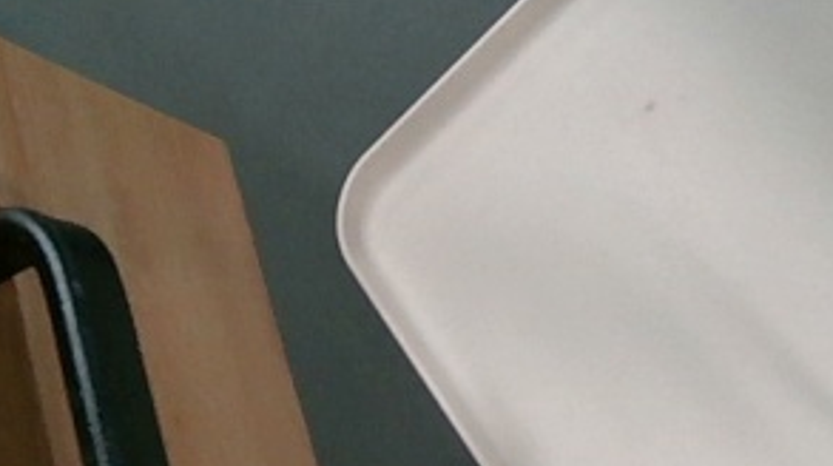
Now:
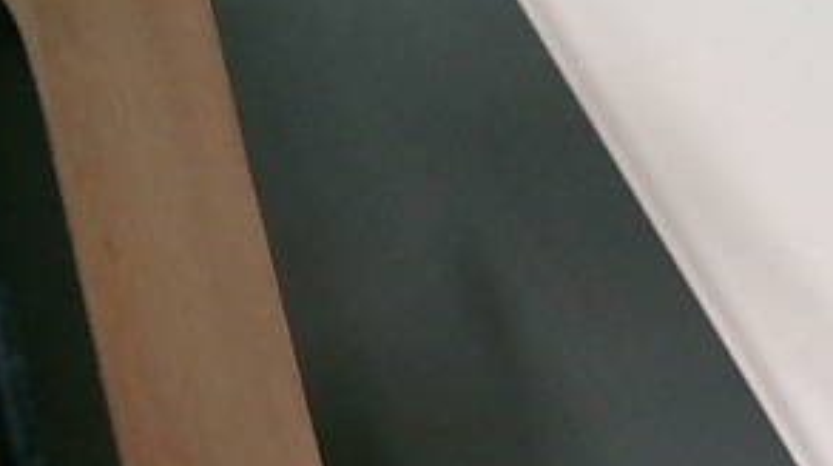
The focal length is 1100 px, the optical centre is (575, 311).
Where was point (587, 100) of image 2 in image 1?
[417, 353]
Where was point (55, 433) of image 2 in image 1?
on the gripper
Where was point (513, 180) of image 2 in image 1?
[366, 424]
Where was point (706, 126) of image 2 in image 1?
[509, 364]
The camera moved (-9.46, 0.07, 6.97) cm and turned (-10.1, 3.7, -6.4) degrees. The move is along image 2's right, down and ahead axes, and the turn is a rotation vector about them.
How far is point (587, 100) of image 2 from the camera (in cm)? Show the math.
Same point in image 1: (417, 353)
Lens distortion: small
Corrected for the turn = (417, 353) rotated by (10.1, -3.7, 6.4) degrees = (349, 135)
Parallax in x = 349 − 587 = -238 px
Pixels from centre = 349 − 575 = -226 px
Depth = (focal length × move right − pixels from centre × move ahead) / parallax = (1100 × (-9.46) − (-226) × 6.97) / (-238) = (-10406 − (-1575.22)) / (-238) = -8830.78 / (-238) = 37.1 cm
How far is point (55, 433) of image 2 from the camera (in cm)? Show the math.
Same point in image 1: it moves with the camera, so can't triangulate
Depth ≈ 11.3 cm
